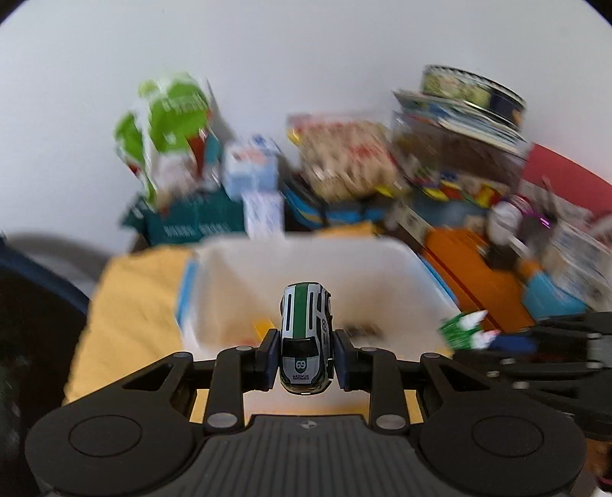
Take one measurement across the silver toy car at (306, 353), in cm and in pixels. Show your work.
True size ≈ 5.8 cm
Endpoints: (306, 282), (306, 395)
Size in pixels = 395 - 282 = 113 px
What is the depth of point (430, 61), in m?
0.573
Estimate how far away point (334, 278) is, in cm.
38.0
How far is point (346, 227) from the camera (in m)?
0.576
